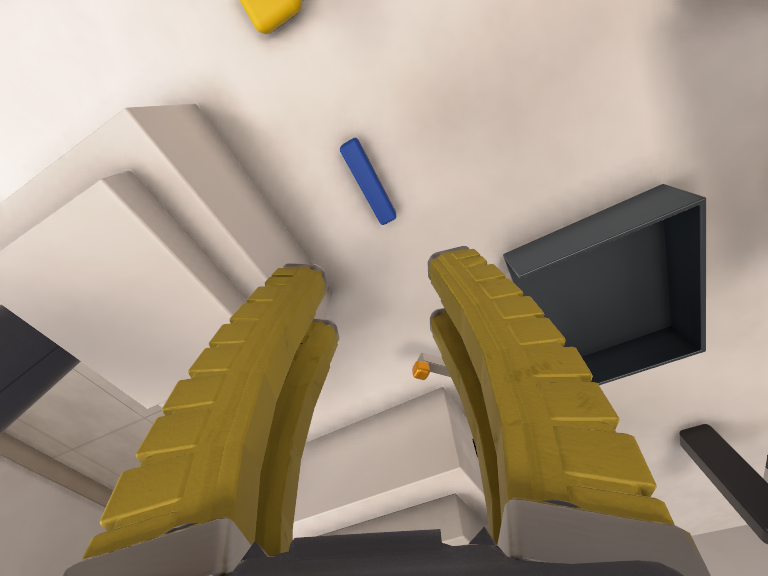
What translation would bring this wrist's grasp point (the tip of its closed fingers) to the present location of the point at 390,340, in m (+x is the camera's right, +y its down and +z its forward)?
(0.011, 0.068, 0.312)

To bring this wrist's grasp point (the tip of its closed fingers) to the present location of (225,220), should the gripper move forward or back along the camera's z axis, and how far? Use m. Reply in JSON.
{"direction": "forward", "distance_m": 0.122}

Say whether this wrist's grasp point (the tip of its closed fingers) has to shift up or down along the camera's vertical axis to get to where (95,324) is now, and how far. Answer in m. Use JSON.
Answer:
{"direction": "down", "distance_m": 0.024}

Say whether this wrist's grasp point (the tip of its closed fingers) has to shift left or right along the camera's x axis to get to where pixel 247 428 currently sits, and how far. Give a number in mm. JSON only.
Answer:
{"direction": "left", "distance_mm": 29}

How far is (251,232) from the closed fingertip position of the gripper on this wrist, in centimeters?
20.2

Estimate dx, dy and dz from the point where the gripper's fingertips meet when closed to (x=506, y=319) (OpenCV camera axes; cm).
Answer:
(3.7, 0.2, -5.3)

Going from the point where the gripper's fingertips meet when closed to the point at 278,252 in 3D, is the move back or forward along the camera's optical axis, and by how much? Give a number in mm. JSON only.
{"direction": "forward", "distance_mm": 181}

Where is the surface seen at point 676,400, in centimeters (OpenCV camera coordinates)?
(48.7, 18.7, 53.4)

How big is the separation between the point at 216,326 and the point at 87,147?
0.158 m

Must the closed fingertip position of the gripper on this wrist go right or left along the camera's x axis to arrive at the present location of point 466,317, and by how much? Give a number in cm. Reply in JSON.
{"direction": "right", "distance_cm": 2.7}

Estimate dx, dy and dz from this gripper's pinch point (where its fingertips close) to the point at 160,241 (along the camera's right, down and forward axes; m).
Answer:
(-0.164, -0.042, 0.091)

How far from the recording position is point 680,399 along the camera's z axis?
20.97 inches

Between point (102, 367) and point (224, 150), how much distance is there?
0.236 m

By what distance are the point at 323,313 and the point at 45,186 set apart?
0.813 ft

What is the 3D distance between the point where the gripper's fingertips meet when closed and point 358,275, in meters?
0.259

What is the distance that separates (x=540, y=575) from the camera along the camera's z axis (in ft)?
0.140

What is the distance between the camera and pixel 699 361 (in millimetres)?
488

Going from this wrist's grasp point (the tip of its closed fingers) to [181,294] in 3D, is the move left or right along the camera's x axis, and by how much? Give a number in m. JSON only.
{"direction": "left", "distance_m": 0.163}

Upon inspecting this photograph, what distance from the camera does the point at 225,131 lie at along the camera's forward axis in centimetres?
31.7

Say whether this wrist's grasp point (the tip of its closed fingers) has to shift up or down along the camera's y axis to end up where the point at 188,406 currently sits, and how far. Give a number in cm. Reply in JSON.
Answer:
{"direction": "down", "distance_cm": 2.1}
